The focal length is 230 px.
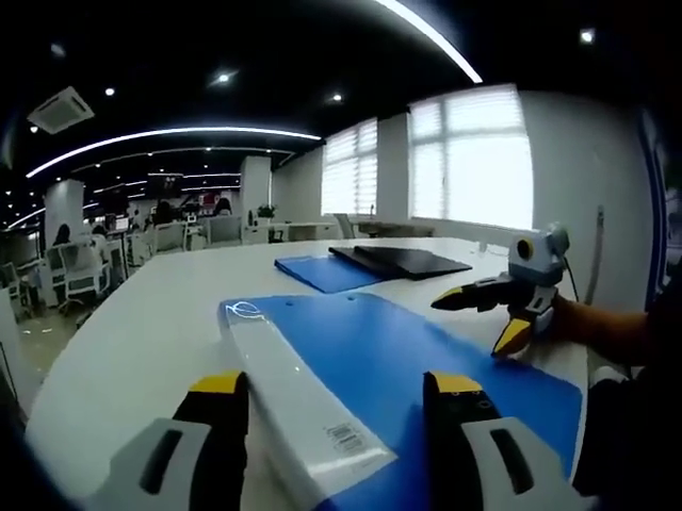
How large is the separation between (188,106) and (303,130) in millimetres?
2463

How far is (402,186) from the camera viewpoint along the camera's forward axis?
2.99 metres

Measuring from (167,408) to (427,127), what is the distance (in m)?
3.38

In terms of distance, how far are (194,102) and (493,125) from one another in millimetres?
4126

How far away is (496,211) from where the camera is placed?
1956mm

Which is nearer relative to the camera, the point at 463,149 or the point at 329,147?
the point at 463,149

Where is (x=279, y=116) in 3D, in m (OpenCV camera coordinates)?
(-1.076, -2.826, 3.336)

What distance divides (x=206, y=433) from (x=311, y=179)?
5450mm

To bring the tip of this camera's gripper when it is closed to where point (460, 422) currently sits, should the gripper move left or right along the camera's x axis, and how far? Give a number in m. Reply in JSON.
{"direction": "right", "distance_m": 0.044}

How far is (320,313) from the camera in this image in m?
0.23

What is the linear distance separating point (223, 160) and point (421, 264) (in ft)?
20.97

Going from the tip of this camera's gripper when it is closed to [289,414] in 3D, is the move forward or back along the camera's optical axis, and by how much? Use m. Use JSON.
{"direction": "back", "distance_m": 0.031}

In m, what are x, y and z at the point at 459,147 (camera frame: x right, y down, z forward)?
(1.479, -1.494, 2.145)

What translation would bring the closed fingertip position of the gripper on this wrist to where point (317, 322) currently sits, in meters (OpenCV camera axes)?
(-0.017, -0.002, 0.083)

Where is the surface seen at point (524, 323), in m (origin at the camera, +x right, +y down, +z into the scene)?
(0.186, 0.053, 0.162)

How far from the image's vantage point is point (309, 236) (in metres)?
3.80

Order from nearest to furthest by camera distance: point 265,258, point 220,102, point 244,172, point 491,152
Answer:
1. point 265,258
2. point 491,152
3. point 220,102
4. point 244,172

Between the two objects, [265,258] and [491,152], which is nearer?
[265,258]

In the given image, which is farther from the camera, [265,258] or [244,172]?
[244,172]

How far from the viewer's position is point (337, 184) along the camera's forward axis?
4317 millimetres

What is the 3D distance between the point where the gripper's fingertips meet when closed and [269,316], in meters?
0.10

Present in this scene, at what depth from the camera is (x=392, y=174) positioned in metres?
3.09

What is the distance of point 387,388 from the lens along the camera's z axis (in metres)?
0.13

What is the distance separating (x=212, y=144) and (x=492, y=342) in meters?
5.77

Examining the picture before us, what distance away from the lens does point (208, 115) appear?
270.9 centimetres

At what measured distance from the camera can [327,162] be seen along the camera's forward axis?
14.724 feet

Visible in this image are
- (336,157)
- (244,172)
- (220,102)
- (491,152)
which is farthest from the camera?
(244,172)
